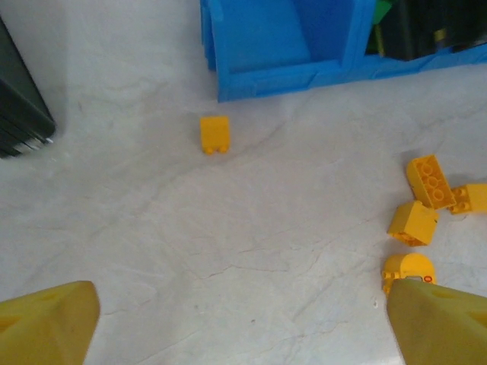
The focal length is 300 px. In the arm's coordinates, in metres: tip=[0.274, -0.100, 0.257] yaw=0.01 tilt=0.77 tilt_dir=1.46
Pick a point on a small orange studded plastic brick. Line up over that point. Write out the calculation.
Small orange studded plastic brick: pixel (470, 197)
Spot straight below the gripper: (215, 285)
Offset right in the image ≈ 0.286 m
Offset up in the image ≈ 0.090 m
Image right, in the arm's axes = (cos(yaw), sin(yaw)) = (cos(0.01), sin(0.01)) = (1.000, 0.010)
Image up, in the arm's axes = (-sin(yaw), cos(yaw)) = (-0.010, 1.000)
Move = offset right × image right + offset up × image up = 0.286 × (1.000, 0.010) + 0.090 × (-0.010, 1.000) = (0.285, 0.093) m
Target = tip + move = (0.274, -0.100) + (0.285, 0.093) = (0.559, -0.007) m
Length of the move = √(0.285² + 0.093²) = 0.300 m
Lined up before moving (within 0.02 m)? 0.300 ≥ 0.02, so no
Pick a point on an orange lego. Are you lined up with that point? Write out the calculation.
Orange lego: pixel (215, 127)
Spot straight below the gripper: (215, 285)
Offset right in the image ≈ -0.003 m
Offset up in the image ≈ 0.167 m
Image right, in the arm's axes = (cos(yaw), sin(yaw)) = (cos(0.01), sin(0.01)) = (1.000, 0.010)
Image up, in the arm's axes = (-sin(yaw), cos(yaw)) = (-0.010, 1.000)
Move = offset right × image right + offset up × image up = -0.003 × (1.000, 0.010) + 0.167 × (-0.010, 1.000) = (-0.005, 0.167) m
Target = tip + move = (0.274, -0.100) + (-0.005, 0.167) = (0.269, 0.067) m
Length of the move = √((-0.005)² + 0.167²) = 0.167 m
Lined up (within 0.02 m)? 0.167 ≥ 0.02, so no
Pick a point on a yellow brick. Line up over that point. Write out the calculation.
Yellow brick: pixel (413, 226)
Spot straight below the gripper: (215, 285)
Offset right in the image ≈ 0.212 m
Offset up in the image ≈ 0.058 m
Image right, in the arm's axes = (cos(yaw), sin(yaw)) = (cos(0.01), sin(0.01)) = (1.000, 0.010)
Image up, in the arm's axes = (-sin(yaw), cos(yaw)) = (-0.010, 1.000)
Move = offset right × image right + offset up × image up = 0.212 × (1.000, 0.010) + 0.058 × (-0.010, 1.000) = (0.211, 0.060) m
Target = tip + move = (0.274, -0.100) + (0.211, 0.060) = (0.485, -0.040) m
Length of the move = √(0.211² + 0.060²) = 0.219 m
Lined up before moving (within 0.02 m)? 0.219 ≥ 0.02, so no
